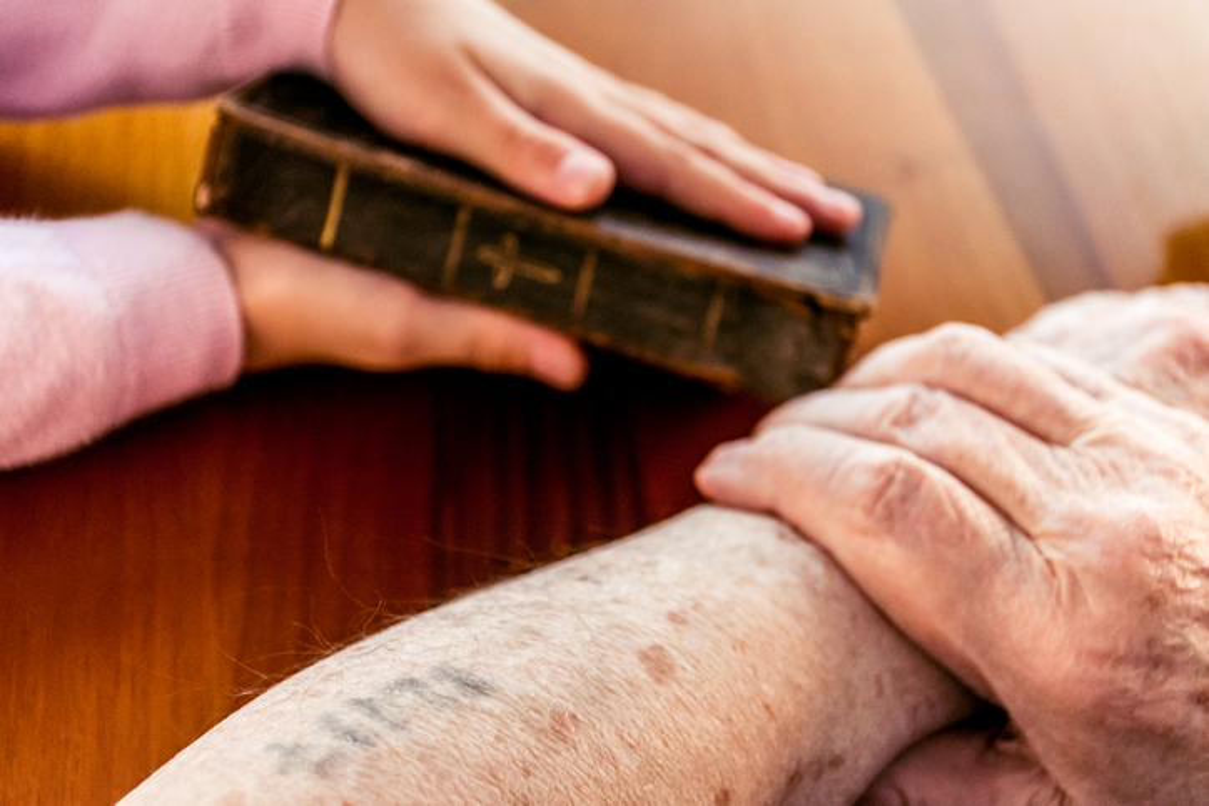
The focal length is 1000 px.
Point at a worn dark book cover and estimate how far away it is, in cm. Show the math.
Location: (543, 249)
Opposite edges: (207, 154), (854, 334)
Apparent span = √((854 − 207)² + (334 − 154)²) = 672 px
Real span ≈ 16.4 cm
Distance from the camera = focal length × real span / apparent span = 1000 × 16.4 / 672 = 24.4 cm
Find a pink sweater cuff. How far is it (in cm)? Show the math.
Location: (161, 307)
Opposite edges: (121, 214), (197, 392)
Apparent span = √((197 − 121)² + (392 − 214)²) = 194 px
Real span ≈ 4.8 cm
Distance from the camera = focal length × real span / apparent span = 1000 × 4.8 / 194 = 24.7 cm
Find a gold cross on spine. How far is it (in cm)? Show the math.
Location: (515, 264)
Opposite edges: (475, 251), (561, 281)
Apparent span = √((561 − 475)² + (281 − 251)²) = 91 px
Real span ≈ 2.3 cm
Distance from the camera = focal length × real span / apparent span = 1000 × 2.3 / 91 = 25.3 cm
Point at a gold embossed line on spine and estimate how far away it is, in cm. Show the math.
Location: (334, 207)
Opposite edges: (324, 251), (346, 162)
Apparent span = √((346 − 324)² + (251 − 162)²) = 92 px
Real span ≈ 2.2 cm
Distance from the camera = focal length × real span / apparent span = 1000 × 2.2 / 92 = 23.9 cm
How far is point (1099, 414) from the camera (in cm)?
22.6
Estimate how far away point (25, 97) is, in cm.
27.5
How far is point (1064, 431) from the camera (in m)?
0.226
